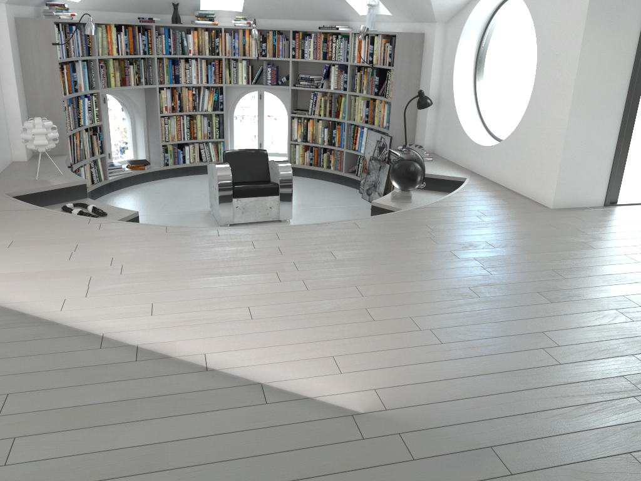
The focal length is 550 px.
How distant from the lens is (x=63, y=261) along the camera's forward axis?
10.7ft

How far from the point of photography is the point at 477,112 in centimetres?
616

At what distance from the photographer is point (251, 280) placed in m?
3.12

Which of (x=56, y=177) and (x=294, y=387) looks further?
(x=56, y=177)

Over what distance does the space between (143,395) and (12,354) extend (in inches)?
26.6

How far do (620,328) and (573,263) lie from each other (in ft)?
2.71

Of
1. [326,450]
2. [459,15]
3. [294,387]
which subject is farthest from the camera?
[459,15]

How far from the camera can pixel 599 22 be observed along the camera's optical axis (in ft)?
13.8

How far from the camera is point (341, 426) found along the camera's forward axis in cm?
199

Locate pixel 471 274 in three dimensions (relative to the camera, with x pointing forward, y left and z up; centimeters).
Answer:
(331, -90, -30)

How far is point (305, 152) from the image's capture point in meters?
8.07

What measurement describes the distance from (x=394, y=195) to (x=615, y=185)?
6.22ft

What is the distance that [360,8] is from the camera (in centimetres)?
722

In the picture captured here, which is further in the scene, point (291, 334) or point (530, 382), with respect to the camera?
point (291, 334)

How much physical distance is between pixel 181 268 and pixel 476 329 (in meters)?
1.68

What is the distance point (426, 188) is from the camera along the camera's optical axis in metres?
5.73

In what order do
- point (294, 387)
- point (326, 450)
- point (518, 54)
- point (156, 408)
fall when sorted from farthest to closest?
point (518, 54), point (294, 387), point (156, 408), point (326, 450)

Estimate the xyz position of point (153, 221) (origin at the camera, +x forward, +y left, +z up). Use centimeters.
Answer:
(608, 183, 3)

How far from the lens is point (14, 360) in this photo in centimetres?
230

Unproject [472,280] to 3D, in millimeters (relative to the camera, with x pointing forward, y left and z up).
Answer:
(3226, -883, -328)

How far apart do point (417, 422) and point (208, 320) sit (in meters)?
1.14

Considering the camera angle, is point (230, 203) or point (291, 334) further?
point (230, 203)

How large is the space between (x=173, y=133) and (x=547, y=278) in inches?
227
